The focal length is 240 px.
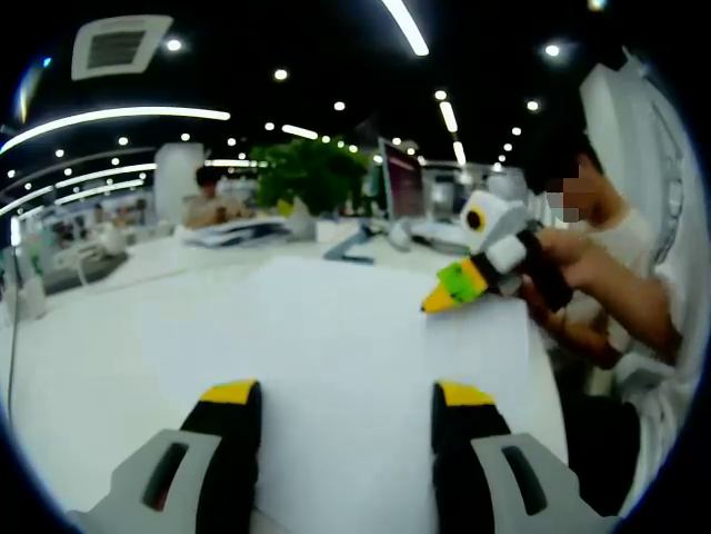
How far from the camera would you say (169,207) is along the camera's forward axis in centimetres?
381.4

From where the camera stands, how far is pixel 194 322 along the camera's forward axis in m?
0.187

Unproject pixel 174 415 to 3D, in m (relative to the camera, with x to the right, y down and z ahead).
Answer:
(-0.100, 0.078, 0.087)

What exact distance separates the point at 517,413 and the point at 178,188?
229.91 inches

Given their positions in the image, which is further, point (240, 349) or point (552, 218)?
point (552, 218)

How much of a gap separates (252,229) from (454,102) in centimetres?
435.0

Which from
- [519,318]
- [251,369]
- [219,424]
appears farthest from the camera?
[519,318]

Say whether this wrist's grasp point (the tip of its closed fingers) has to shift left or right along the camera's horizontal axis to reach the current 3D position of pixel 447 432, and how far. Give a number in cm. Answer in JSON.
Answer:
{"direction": "right", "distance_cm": 3.7}

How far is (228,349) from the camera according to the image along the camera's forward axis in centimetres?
14.8

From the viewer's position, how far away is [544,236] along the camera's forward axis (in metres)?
0.172

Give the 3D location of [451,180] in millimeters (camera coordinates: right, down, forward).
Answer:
(2553, -2443, 5381)

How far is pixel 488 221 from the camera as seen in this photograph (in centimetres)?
21.5

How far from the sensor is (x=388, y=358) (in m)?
0.145

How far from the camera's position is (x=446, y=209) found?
222.52 inches

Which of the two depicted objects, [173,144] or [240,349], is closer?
[240,349]

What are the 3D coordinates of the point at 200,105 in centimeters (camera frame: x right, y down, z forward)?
(-266.1, -298.3, 267.6)

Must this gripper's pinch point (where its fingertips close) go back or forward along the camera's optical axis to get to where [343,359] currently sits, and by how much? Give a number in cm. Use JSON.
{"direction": "forward", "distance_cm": 2.1}

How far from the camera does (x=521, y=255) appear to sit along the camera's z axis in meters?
0.156

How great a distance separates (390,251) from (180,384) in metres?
0.408

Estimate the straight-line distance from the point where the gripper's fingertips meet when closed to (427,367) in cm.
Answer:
5.0

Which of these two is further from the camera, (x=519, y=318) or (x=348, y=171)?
(x=348, y=171)

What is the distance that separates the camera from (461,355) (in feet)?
0.470

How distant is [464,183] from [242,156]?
5.550 metres

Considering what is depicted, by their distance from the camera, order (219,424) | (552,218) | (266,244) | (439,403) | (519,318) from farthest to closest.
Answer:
(552,218) > (266,244) > (519,318) > (439,403) > (219,424)

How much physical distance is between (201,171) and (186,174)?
3.995 m

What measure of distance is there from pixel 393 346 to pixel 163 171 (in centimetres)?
590.5

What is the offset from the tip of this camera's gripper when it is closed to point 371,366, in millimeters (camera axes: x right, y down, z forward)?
(14, 5, 14)
